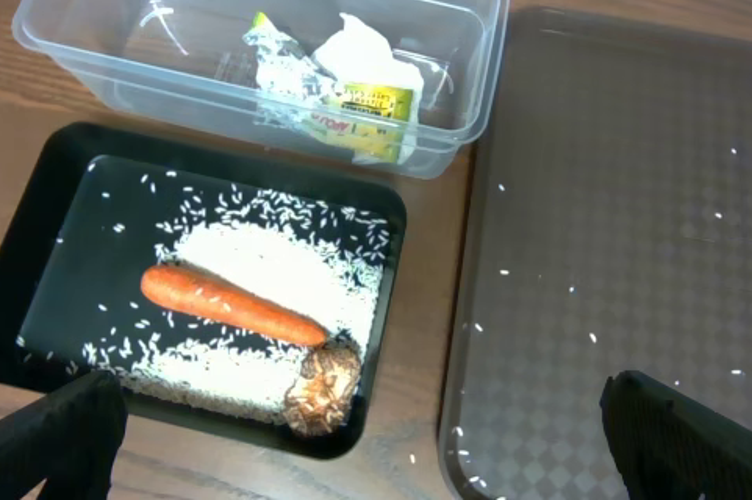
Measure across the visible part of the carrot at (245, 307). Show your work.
Actual size ≈ 13.0 cm
Opposite edges: (143, 279), (322, 329)
Apparent size = √((322 - 143)² + (329 - 279)²) = 186 px
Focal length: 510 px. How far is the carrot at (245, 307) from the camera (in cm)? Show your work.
Depth = focal length × actual size / apparent size = 510 × 13.0 / 186 = 35.6 cm
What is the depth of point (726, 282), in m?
0.387
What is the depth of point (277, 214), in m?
0.395
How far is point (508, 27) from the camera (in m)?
0.446
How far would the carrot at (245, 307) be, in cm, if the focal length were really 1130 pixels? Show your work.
Depth = focal length × actual size / apparent size = 1130 × 13.0 / 186 = 79.0 cm
